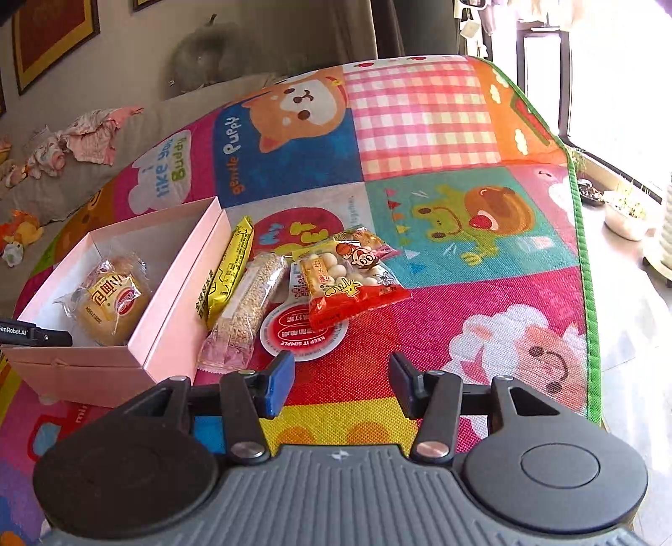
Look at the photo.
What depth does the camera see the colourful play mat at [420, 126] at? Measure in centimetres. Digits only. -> 37.3
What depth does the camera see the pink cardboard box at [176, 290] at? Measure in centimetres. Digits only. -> 19.4
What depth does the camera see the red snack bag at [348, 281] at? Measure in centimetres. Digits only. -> 21.5
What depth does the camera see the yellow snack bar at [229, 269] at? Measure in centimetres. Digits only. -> 25.8
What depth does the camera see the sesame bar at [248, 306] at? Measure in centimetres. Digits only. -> 22.4
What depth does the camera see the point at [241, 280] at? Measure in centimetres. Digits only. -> 24.9
